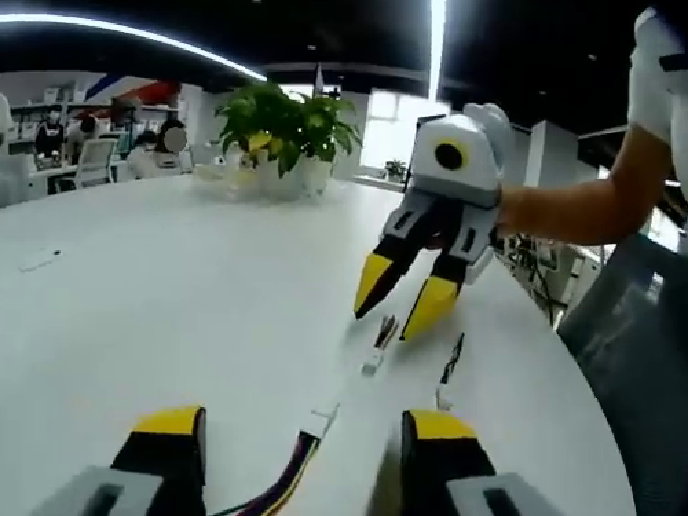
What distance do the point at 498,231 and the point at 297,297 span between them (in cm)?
20.8

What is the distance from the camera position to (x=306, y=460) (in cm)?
10.4

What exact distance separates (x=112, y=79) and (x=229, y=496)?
659.5 cm

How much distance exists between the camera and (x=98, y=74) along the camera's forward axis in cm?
318.6

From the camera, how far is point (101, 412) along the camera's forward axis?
0.288 ft

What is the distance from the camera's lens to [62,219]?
335 mm

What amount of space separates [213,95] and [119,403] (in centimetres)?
694.8

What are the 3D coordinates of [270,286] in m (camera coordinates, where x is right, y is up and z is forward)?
(-0.067, -0.026, 0.258)

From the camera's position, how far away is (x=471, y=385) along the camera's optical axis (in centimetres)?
17.4

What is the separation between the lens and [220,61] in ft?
13.39

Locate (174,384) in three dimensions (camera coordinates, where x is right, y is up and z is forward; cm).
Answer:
(-8.8, -6.6, 12.4)

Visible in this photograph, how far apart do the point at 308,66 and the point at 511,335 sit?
5514mm

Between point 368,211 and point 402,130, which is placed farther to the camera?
point 402,130

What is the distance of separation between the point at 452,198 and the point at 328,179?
548 millimetres

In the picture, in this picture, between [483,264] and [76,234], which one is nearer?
[483,264]

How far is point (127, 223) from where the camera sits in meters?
0.36

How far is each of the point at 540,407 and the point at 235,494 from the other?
0.665ft

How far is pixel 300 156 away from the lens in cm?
66.7

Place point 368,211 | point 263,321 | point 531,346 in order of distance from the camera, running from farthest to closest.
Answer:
1. point 368,211
2. point 531,346
3. point 263,321

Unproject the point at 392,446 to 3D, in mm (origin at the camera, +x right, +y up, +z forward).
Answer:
(27, -91, 119)

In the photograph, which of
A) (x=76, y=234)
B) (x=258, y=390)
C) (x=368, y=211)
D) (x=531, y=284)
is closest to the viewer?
(x=258, y=390)

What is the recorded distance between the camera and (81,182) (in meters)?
1.76

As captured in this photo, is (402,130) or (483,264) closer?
(483,264)
